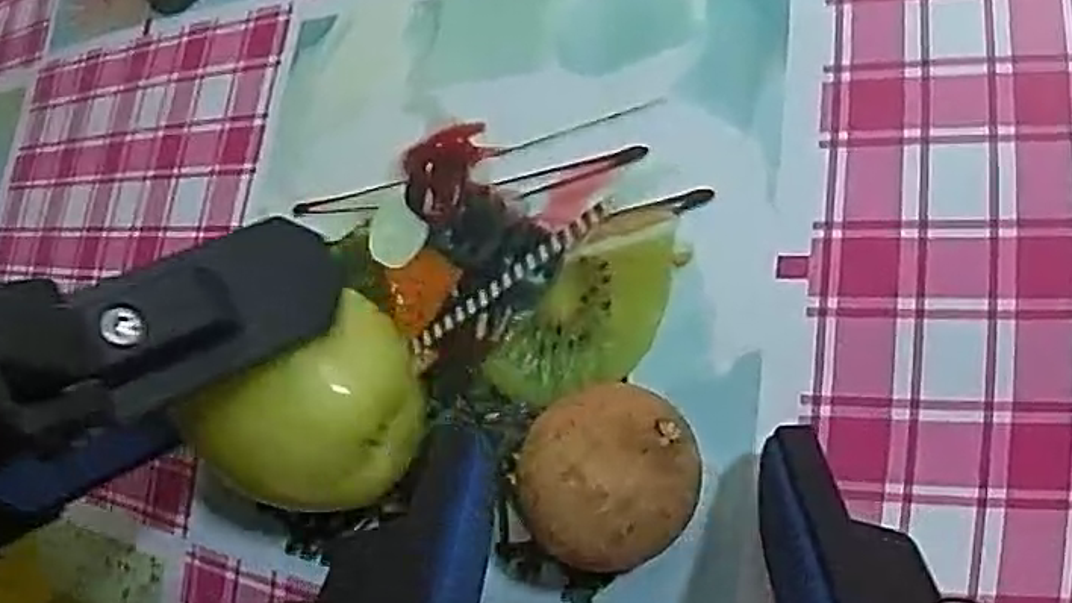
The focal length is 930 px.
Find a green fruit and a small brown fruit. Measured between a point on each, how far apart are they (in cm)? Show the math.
Green fruit: pixel (321, 428), depth ≈ 13.6 cm
Small brown fruit: pixel (607, 474), depth ≈ 11.9 cm
Difference in the image plane ≈ 4.4 cm
Depth difference = 13.6 - 11.9 = 1.7 cm
Straight-line distance = √(difference in the image plane² + depth difference²) = √(4.4² + 1.7²) = 4.7 cm
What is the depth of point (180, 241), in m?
0.201
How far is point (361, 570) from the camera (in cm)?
8.2
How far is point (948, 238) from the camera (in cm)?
12.9
